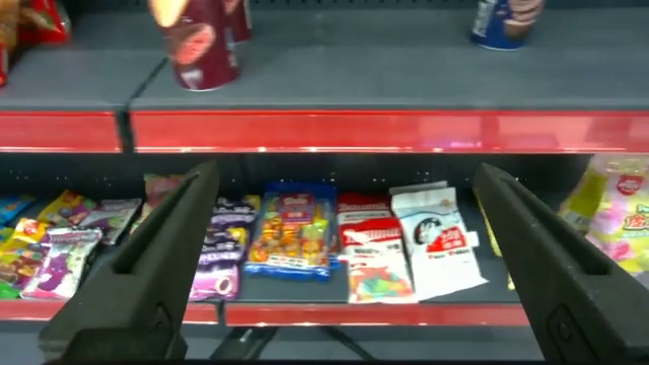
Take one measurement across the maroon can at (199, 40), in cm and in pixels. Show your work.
Real span: about 5.5 cm
Edges: (168, 47), (225, 35)
Span in the image = sqrt((225 - 168)^2 + (47 - 35)^2) = 58 px
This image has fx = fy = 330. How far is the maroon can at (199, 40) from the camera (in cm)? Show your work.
Distance = focal length * real span / span in the image = 330 * 5.5 / 58 = 31.3 cm
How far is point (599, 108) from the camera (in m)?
0.310
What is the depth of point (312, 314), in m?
0.617
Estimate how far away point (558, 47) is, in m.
0.414
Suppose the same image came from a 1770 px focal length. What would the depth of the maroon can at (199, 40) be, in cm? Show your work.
Distance = focal length * real span / span in the image = 1770 * 5.5 / 58 = 167.8 cm
